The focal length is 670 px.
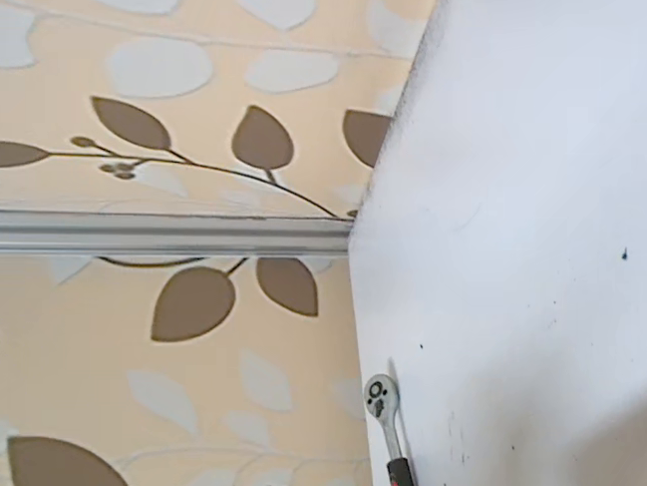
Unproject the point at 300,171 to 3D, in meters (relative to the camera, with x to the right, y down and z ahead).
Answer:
(-0.014, -0.066, 0.756)

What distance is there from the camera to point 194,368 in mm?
823

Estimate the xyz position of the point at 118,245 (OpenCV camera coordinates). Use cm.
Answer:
(-20.4, 1.1, 85.2)

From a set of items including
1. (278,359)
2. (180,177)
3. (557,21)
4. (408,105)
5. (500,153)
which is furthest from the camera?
(278,359)

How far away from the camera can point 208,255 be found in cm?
87.2

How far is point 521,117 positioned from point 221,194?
512mm

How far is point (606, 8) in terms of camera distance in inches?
9.95

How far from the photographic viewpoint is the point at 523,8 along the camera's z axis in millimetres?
331

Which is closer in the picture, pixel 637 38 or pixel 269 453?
pixel 637 38

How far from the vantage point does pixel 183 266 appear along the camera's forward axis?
86.4 cm

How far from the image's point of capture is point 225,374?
0.824 m

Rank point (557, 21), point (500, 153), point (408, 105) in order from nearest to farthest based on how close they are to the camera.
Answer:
point (557, 21) < point (500, 153) < point (408, 105)

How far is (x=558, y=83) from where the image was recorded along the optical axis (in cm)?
29.1

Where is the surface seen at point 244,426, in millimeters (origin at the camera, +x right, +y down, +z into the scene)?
(-81, 195, 803)

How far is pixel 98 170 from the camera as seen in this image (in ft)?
2.476

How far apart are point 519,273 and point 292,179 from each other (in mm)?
463

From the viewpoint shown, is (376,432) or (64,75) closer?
(64,75)

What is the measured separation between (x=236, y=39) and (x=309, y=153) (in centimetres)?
16.5

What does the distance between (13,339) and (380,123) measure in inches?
17.01

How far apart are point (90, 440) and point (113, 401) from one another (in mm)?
42

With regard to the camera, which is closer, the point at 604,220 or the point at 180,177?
the point at 604,220

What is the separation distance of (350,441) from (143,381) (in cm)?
22.5

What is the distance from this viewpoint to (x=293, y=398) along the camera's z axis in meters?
0.821
